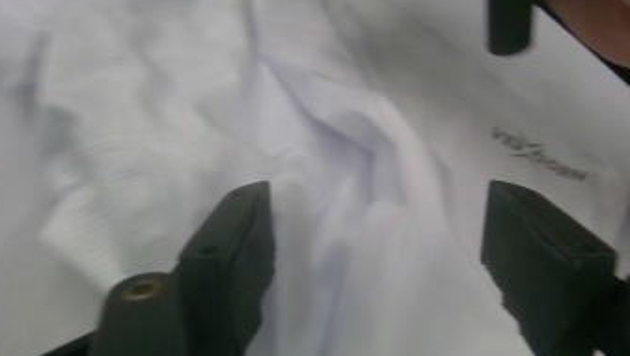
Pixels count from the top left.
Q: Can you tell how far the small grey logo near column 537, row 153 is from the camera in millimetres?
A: 245mm
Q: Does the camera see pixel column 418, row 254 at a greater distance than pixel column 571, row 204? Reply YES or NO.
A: NO
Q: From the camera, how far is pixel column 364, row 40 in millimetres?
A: 240mm
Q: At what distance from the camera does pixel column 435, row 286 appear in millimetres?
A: 175mm
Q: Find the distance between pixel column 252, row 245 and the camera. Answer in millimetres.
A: 80mm
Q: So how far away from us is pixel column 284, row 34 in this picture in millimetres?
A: 216mm
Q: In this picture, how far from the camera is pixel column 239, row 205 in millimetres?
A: 88mm
